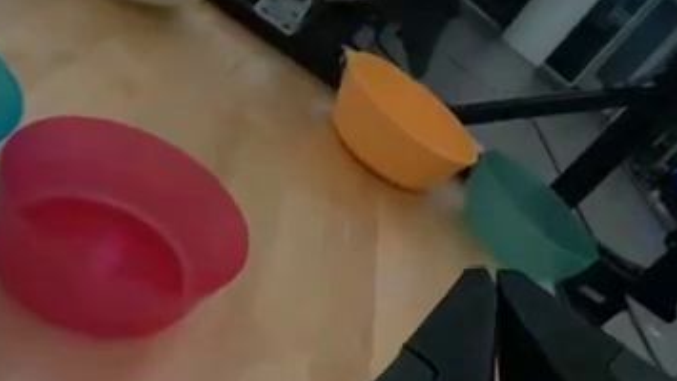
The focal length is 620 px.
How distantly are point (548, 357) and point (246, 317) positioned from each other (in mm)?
316

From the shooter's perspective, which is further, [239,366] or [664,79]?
[664,79]

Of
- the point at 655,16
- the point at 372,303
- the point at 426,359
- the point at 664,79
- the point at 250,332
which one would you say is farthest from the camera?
the point at 655,16

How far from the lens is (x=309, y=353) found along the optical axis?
1.242 feet

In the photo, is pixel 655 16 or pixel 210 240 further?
pixel 655 16

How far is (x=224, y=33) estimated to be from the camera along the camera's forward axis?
0.662m

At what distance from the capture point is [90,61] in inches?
18.72

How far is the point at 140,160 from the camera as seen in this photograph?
0.356 meters

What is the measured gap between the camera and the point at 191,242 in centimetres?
35.5

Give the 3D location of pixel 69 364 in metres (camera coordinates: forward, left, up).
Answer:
(0.288, 0.115, -0.076)

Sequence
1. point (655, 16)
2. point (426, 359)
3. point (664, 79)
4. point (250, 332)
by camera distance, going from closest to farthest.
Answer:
point (426, 359) → point (250, 332) → point (664, 79) → point (655, 16)

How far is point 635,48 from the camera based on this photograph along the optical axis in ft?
14.931

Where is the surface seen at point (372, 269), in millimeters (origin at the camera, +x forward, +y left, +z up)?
(489, -29, -62)

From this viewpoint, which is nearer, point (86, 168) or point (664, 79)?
point (86, 168)

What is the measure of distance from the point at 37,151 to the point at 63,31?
0.623ft

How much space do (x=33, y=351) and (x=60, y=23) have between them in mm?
292

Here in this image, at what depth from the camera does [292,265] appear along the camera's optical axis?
43.4 centimetres

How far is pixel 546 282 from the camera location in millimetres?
634

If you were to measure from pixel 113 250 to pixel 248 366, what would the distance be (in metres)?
0.094

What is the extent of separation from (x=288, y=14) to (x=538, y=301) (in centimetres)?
69.8

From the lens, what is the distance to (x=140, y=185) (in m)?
0.361

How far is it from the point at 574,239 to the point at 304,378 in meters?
0.412

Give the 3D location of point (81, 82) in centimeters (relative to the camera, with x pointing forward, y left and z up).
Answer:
(44.9, 17.1, 7.3)
